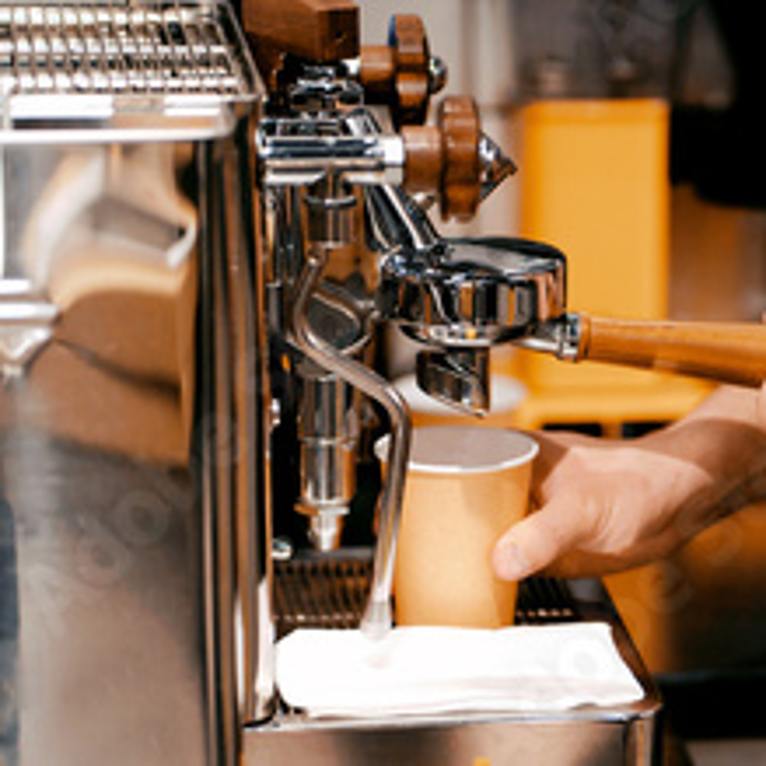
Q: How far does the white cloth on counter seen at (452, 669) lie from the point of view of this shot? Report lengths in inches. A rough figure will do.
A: About 46 inches from the camera.
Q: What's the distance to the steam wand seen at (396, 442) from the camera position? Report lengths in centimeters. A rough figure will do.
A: Around 114 centimeters.
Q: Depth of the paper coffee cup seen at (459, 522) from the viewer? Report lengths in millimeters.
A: Close to 1222 millimeters.
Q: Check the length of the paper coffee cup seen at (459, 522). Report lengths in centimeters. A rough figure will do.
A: close to 9 centimeters
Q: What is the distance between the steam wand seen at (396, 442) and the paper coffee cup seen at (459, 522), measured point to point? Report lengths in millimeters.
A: My estimate is 93 millimeters.
